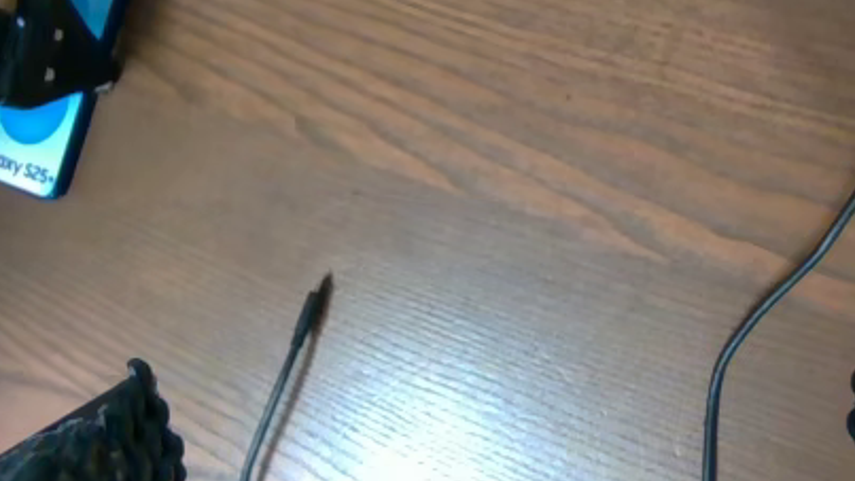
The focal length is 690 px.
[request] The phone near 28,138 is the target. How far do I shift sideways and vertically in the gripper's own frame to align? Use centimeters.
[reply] Shift 28 cm to the left and 8 cm down.
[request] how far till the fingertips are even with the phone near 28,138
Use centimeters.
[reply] About 30 cm, forward only.
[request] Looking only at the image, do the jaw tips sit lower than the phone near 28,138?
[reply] Yes.
